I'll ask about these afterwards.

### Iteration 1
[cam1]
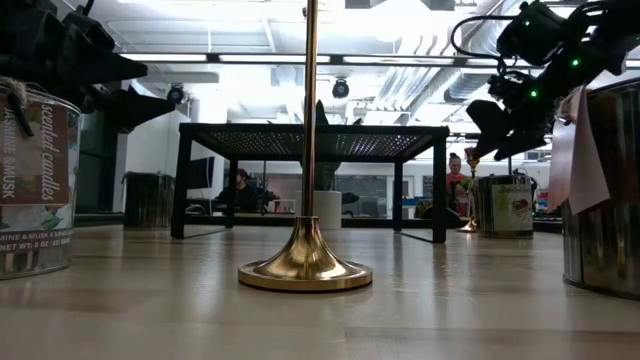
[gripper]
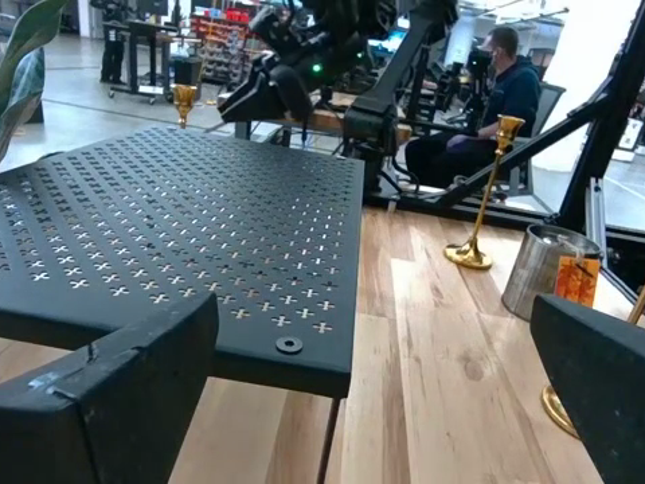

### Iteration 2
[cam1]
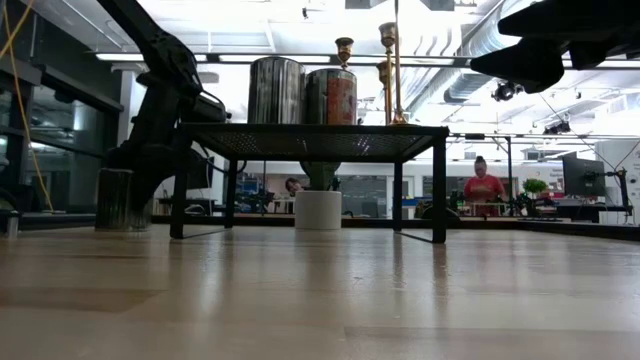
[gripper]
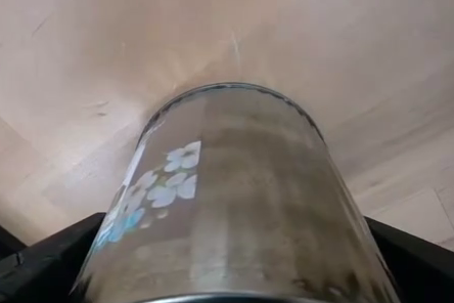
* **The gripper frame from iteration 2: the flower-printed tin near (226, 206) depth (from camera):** 73 mm
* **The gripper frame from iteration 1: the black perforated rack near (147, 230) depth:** 220 mm
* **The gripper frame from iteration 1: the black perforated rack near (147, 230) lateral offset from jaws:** 107 mm to the left
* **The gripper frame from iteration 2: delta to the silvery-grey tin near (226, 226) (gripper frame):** 4 mm to the left, 23 mm up and 36 mm back
